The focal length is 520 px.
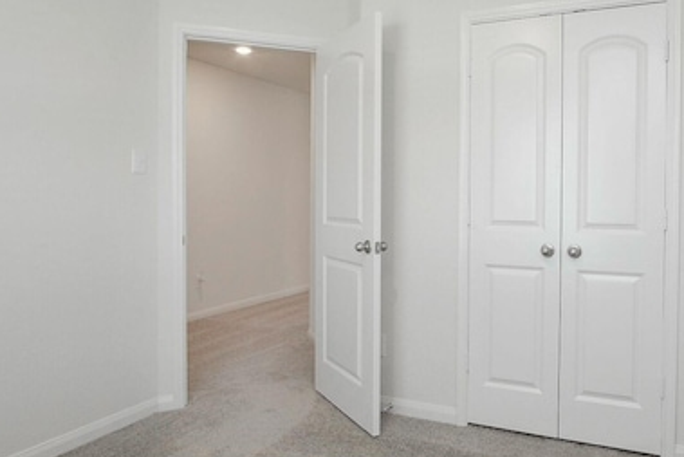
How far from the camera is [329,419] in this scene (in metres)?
2.77

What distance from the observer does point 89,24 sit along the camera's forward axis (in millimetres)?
2638

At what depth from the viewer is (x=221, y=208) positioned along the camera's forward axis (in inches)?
214

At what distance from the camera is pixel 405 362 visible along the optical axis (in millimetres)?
2806

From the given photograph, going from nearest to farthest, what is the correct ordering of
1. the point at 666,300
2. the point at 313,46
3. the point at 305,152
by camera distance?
the point at 666,300
the point at 313,46
the point at 305,152

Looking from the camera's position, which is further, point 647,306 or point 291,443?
point 291,443

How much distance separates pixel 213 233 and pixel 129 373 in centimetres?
253

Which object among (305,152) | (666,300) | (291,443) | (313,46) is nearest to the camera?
(666,300)

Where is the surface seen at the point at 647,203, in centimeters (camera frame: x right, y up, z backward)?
(133, 11, -211)

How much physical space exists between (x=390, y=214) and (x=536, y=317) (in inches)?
36.3

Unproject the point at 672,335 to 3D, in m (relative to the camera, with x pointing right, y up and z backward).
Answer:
(1.42, -0.46, -2.09)

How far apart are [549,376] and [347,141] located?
1.52 m

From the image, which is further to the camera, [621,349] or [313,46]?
[313,46]

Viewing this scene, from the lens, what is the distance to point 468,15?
2.49 meters

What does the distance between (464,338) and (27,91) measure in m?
2.25

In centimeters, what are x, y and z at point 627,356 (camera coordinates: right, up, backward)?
(128, -57, -221)

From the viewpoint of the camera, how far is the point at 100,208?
2.74 meters

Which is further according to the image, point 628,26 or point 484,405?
point 484,405

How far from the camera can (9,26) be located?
7.73ft

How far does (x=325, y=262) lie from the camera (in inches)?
119

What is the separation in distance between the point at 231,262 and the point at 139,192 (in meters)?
2.68

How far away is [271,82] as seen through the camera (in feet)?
19.4

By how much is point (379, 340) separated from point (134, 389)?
1300 millimetres
